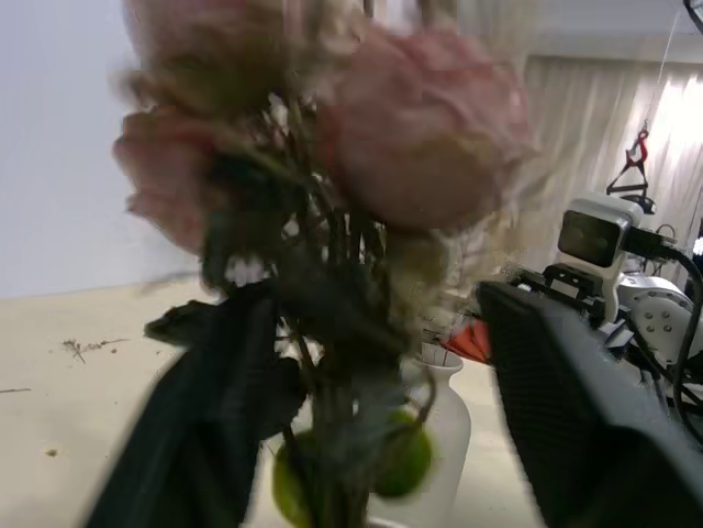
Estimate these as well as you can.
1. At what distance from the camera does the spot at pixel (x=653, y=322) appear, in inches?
It's about 12.8 in away.
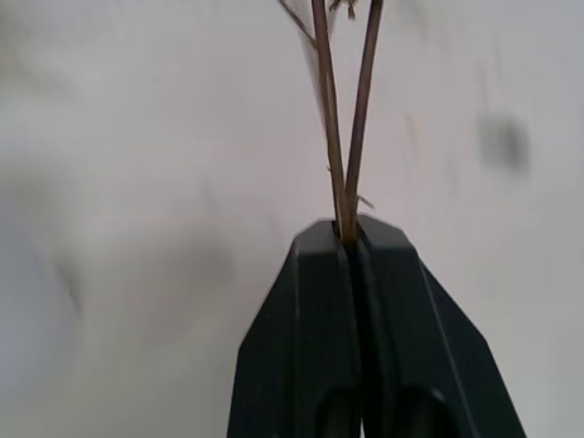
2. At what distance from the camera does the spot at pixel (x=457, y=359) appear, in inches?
It's about 2.5 in away.
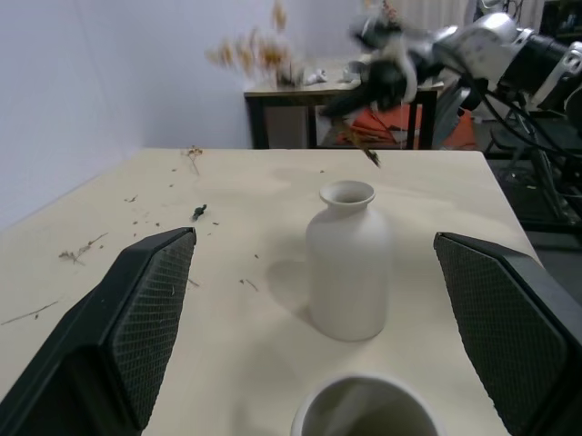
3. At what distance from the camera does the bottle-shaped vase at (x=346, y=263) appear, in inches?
It's about 11.2 in away.
